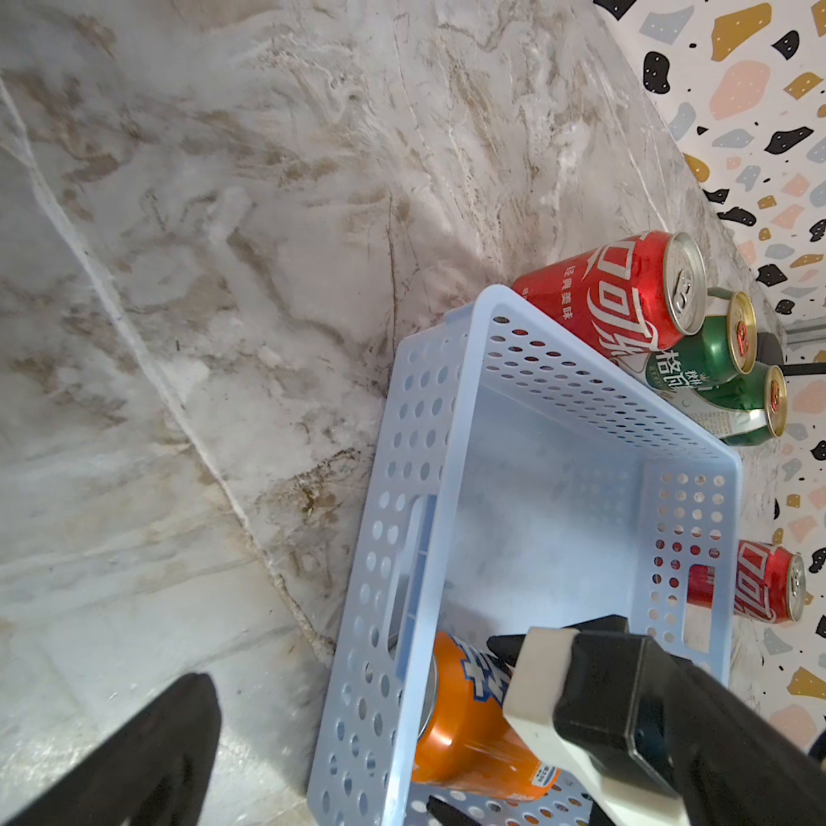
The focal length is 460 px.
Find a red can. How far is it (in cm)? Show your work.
Pixel: (624, 294)
Opposite edges: (599, 248), (635, 352)
Size in pixels = √((635 - 599)² + (352 - 248)²) = 110 px
Actual size ≈ 6.0 cm
Depth = focal length · actual size / size in pixels = 460 · 6.0 / 110 = 25.1 cm
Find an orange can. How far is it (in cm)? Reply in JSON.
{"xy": [473, 755], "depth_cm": 21.1}
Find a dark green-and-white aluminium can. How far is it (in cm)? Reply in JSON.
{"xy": [739, 408], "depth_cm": 35.2}
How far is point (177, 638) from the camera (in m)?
0.195
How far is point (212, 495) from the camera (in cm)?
20.5
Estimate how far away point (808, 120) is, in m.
0.486
